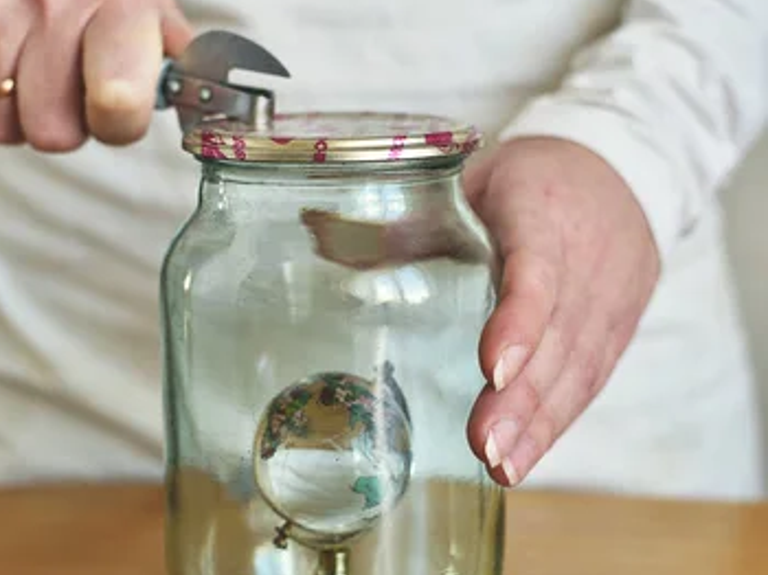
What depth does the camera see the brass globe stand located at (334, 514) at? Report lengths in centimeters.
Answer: 81.6 centimeters
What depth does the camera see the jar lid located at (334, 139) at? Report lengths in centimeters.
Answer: 78.6 centimeters
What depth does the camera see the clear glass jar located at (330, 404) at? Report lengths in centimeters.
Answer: 81.2 centimeters
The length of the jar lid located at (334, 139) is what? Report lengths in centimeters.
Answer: 8.5 centimeters
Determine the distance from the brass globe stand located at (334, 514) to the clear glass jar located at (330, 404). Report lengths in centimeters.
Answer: 3.3 centimeters
